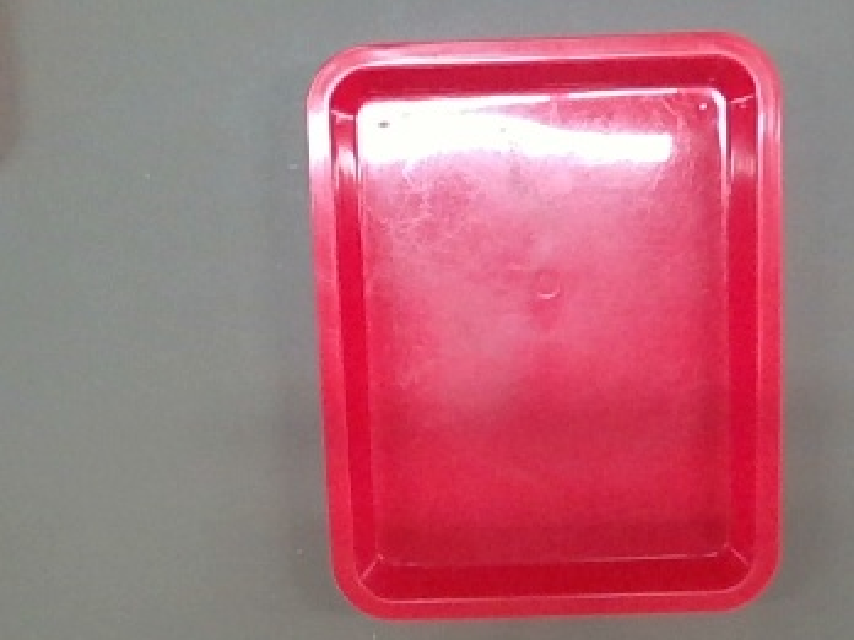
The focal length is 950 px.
Q: In the real world, how wide is the tray (centimeters)? Round it.
A: 26
Q: How far into the scene is the tray, counting from the camera (centimeters)? Round it.
A: 57
